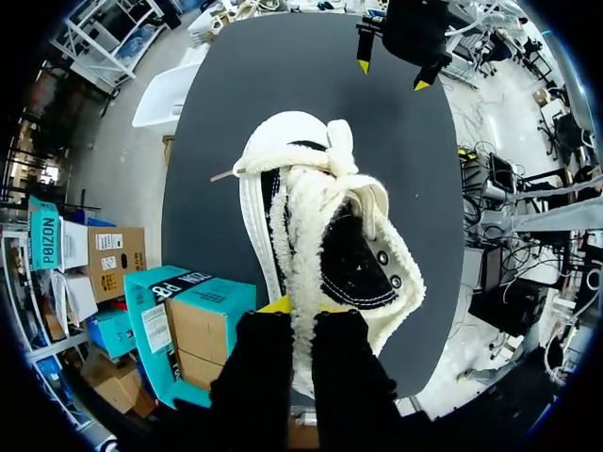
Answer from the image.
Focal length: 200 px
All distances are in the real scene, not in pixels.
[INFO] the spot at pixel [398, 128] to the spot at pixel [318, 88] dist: 19.4 centimeters
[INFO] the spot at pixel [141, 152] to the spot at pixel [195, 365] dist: 173.6 centimeters
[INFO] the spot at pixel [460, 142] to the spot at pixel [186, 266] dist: 176.1 centimeters
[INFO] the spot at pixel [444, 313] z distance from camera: 33.6 centimeters
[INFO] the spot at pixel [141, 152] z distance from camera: 123.5 centimeters
